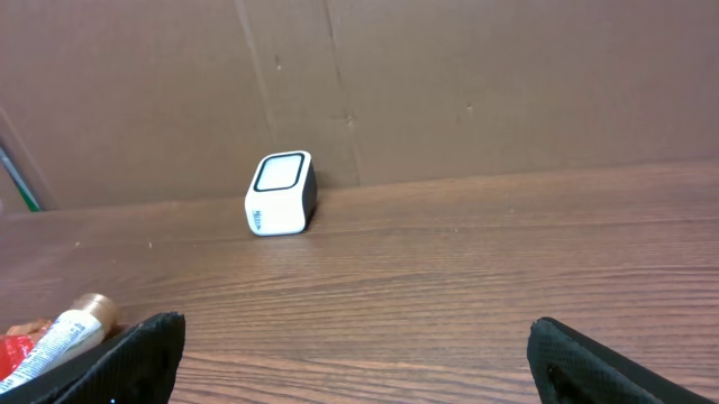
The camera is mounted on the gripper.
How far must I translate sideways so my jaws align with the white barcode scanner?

Left by 10.9 cm

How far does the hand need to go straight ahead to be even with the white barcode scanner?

39.7 cm

